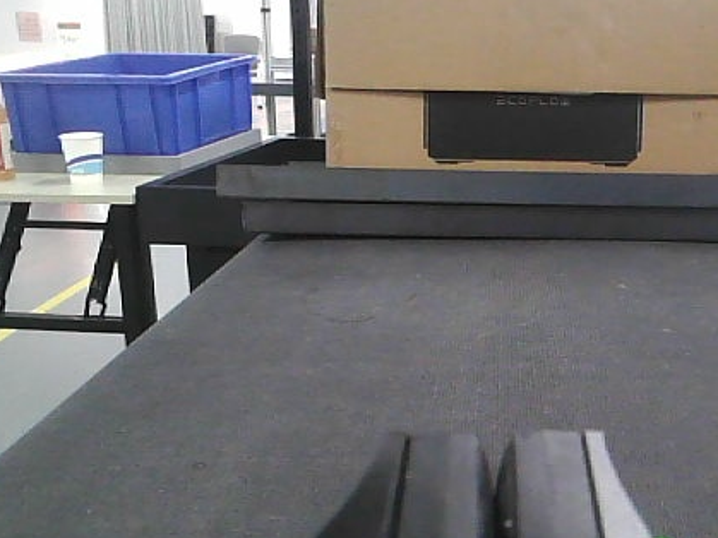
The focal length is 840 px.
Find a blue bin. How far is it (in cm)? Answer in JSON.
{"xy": [124, 96], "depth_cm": 146.4}
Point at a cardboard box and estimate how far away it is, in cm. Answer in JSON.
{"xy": [533, 64], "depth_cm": 91.5}
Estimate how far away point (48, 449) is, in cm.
49.5
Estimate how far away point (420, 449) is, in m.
0.10
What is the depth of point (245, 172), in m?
0.92
